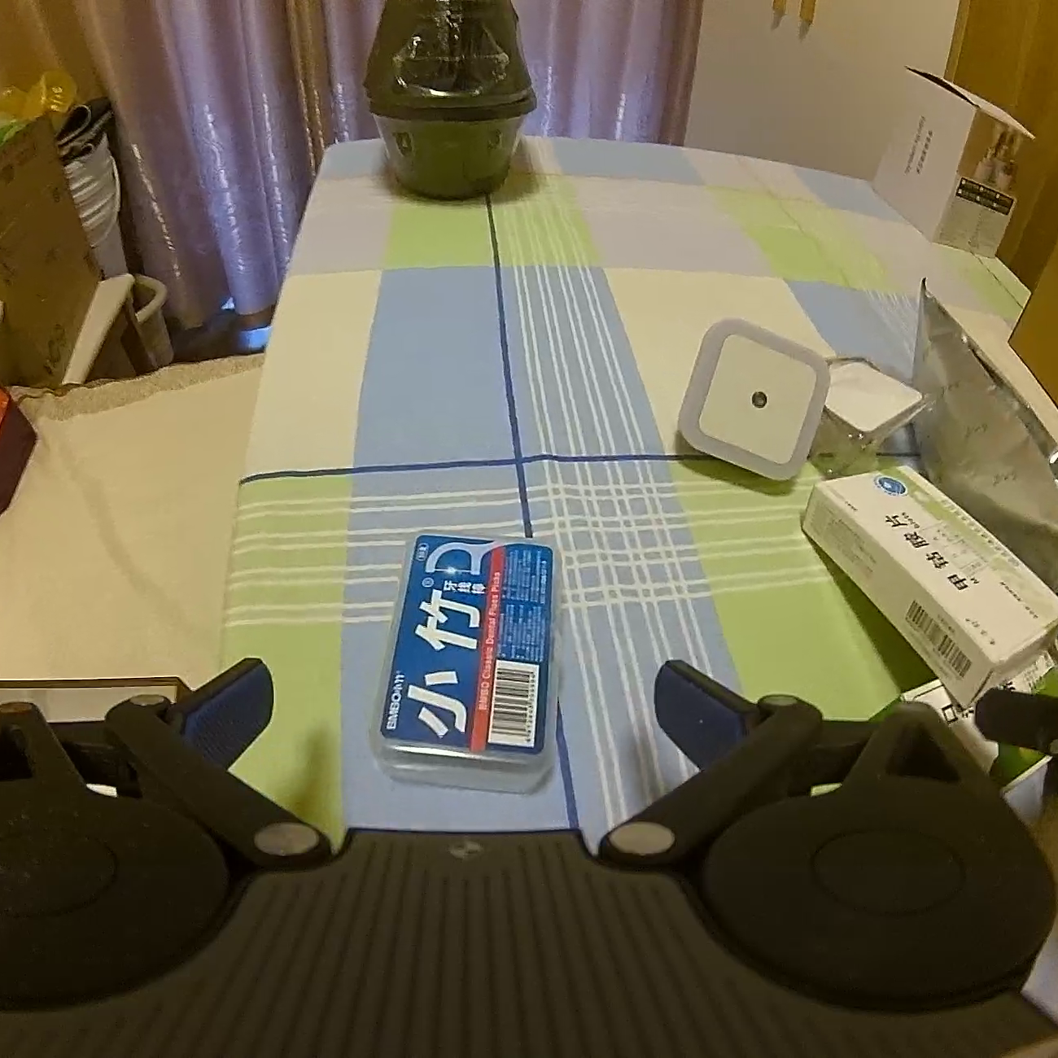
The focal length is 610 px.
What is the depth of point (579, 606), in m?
0.231
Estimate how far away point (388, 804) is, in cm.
18.5
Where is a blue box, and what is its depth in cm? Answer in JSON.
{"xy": [473, 652], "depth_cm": 18.5}
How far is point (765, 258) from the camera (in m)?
0.405
